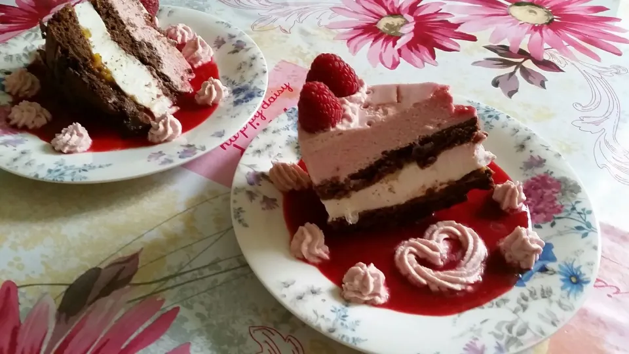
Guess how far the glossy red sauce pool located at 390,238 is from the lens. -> 41.2 cm or so.
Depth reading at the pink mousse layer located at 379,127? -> About 39.1 cm.
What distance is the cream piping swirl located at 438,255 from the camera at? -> Maybe 39.3 cm.
